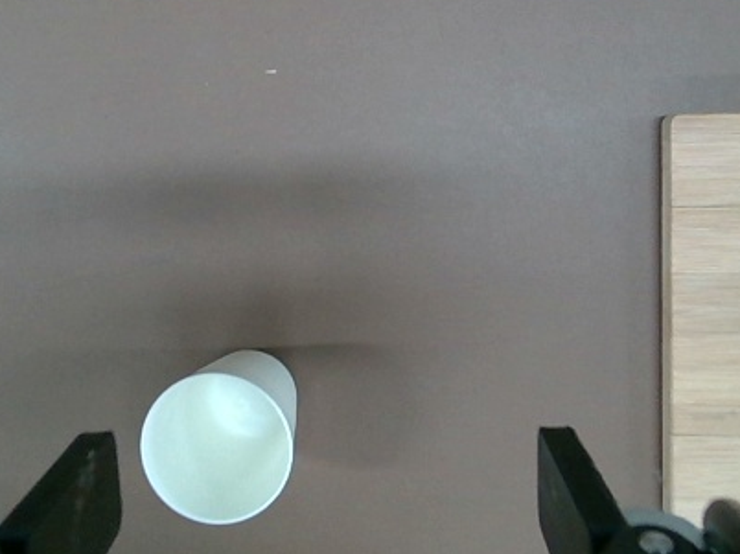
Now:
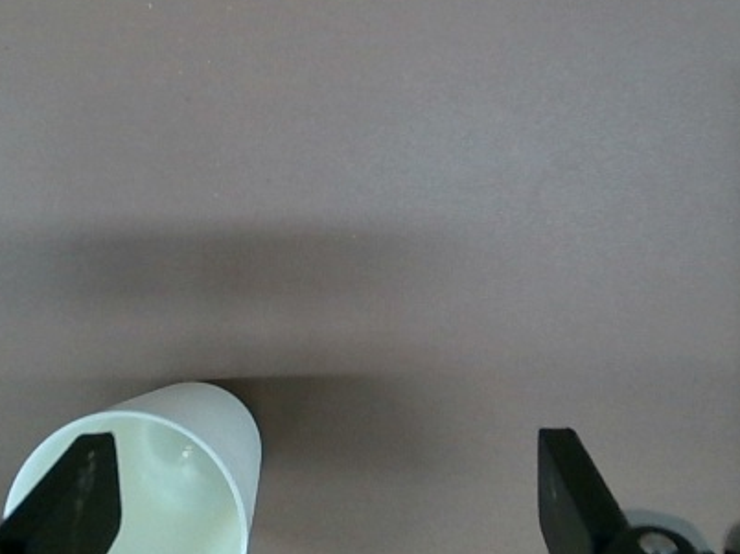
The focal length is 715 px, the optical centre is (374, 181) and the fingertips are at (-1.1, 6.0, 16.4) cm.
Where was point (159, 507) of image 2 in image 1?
[230, 432]
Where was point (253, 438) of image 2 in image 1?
[290, 385]
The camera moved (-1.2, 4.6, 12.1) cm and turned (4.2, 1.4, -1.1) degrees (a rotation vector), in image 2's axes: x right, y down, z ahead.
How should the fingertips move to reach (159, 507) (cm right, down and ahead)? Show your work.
Match in image 1: (230, 432)
Lens distortion: small
Corrected for the turn = (230, 432) rotated by (-4.2, -1.4, 1.1) degrees = (202, 491)
Parallax in x = 202 - 159 = 43 px
Pixels from centre = 202 - 374 = -172 px
Depth = (focal length × move right - pixels from centre × move ahead) / parallax = (715 × (-1.2) - (-172) × 12.1) / 43 = (-858 - (-2081.2)) / 43 = 1223.2 / 43 = 28.4 cm
Right of the camera ≈ -8.6 cm
Down from the camera ≈ 13.1 cm
Offset = (right, down, depth) - fingertips = (-8.6, 13.1, 28.4) - (-1.1, 6.0, 16.4) = (-7.5, 7.1, 12.0) cm
Is that point where the fingertips would close? no
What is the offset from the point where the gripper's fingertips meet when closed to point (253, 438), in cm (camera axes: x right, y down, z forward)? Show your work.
Match in image 1: (290, 385)
Lens distortion: small, but the point shifts too little to triangulate reliably
Estimated depth ≈ 27.7 cm
Right of the camera = (x - centre x) × depth / focal length = (253 - 374) × 27.7 / 715 = -4.7 cm
Down from the camera = (y - centre y) × depth / focal length = (438 - 181) × 27.7 / 715 = 10.0 cm
Offset = (right, down, depth) - fingertips = (-4.7, 10.0, 27.7) - (-1.1, 6.0, 16.4) = (-3.6, 4.0, 11.3) cm
Is that point where the fingertips would close? no
